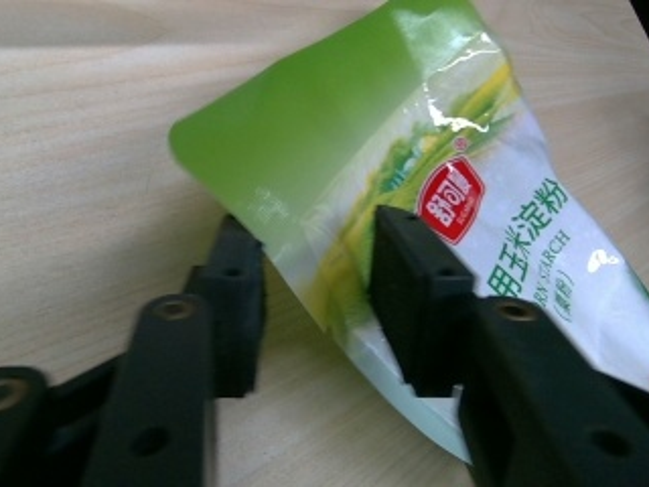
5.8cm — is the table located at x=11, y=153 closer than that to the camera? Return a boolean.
False

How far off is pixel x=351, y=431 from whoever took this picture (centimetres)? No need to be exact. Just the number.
13

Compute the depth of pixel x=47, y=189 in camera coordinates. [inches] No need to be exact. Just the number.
4

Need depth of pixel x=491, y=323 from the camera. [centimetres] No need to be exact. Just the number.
7

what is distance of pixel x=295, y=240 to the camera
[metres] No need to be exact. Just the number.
0.10

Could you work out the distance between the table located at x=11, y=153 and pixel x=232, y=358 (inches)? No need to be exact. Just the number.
3

